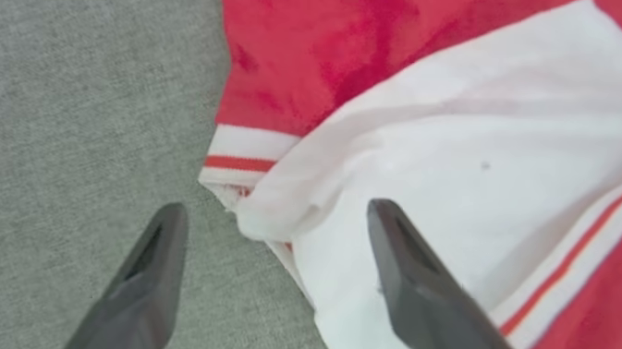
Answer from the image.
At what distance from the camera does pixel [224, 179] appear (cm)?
15.2 centimeters

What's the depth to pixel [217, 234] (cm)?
15.4 centimeters

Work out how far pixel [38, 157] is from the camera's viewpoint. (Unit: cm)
14.7 centimeters

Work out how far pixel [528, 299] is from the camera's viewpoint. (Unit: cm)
16.7 centimeters

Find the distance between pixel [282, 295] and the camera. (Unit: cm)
15.8 centimeters

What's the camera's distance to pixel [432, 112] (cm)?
15.7 centimeters

